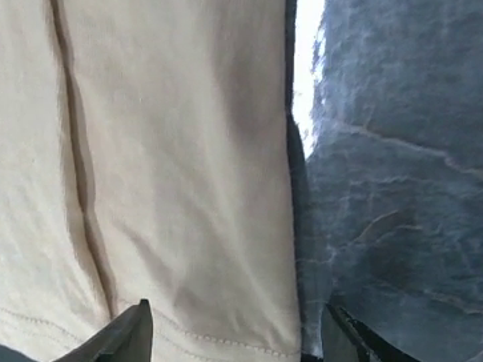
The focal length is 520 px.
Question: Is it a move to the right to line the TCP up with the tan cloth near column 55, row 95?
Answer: nope

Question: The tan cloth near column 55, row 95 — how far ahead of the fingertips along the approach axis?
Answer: 5.3 centimeters

